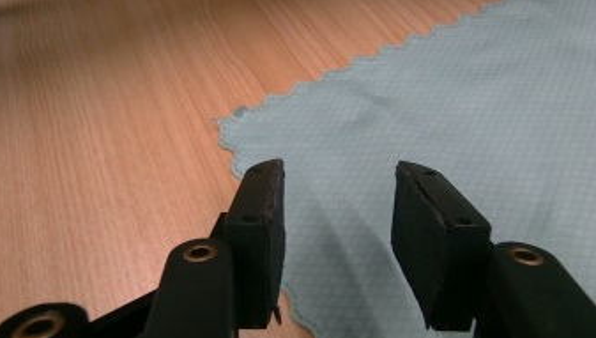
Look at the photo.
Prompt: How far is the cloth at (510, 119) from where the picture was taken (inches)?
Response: That's 5.5 inches.

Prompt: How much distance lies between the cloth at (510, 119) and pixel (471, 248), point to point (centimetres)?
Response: About 9.3 centimetres apart.

